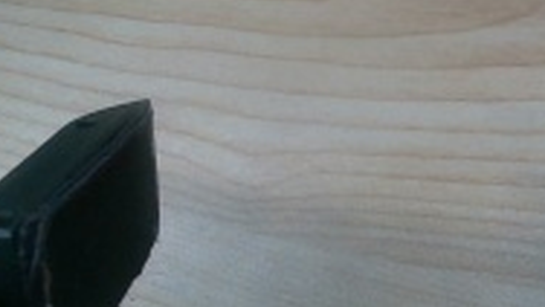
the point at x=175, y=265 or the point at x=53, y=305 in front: point at x=53, y=305
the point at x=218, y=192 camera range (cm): 14.2
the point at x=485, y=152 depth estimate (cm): 13.7
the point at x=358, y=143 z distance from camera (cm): 14.4
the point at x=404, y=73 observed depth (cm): 15.4
